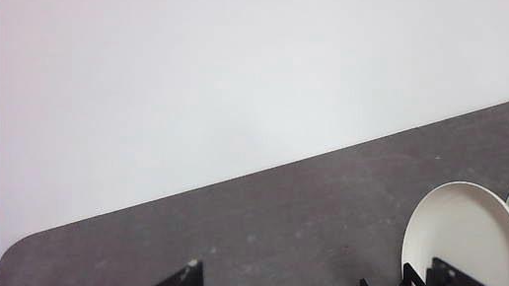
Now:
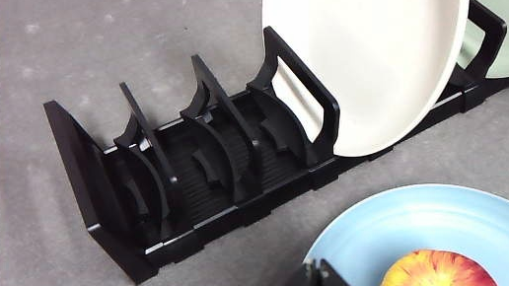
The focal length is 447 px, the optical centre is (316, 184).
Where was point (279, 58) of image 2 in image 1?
[412, 282]
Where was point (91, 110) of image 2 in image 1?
out of view
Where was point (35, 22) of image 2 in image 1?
[252, 234]
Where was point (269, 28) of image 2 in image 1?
[407, 263]
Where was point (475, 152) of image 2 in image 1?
out of view
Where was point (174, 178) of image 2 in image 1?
out of view
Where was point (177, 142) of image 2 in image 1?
out of view
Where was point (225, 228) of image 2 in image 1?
out of view
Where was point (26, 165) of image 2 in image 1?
out of view
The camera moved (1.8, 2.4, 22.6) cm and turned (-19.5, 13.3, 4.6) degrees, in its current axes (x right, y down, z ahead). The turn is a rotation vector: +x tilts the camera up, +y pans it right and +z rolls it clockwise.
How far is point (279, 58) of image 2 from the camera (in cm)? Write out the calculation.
Same point in image 1: (412, 282)
Lens distortion: small
With the camera's turn undone = (412, 282) rotated by (19.5, -13.3, -4.6) degrees = (307, 123)
Parallax in y = 123 - 58 = 65 px
Pixels from centre = 123 - 184 = -61 px
Depth = (focal length × move down - pixels from centre × move ahead) / parallax = (447 × 2.4 - (-61) × 22.6) / 65 = (1072.8 - (-1378.6)) / 65 = 2451.4 / 65 = 37.7 cm
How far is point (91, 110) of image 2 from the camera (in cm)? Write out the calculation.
Same point in image 1: out of view, so can't triangulate
Depth ≈ 41.3 cm
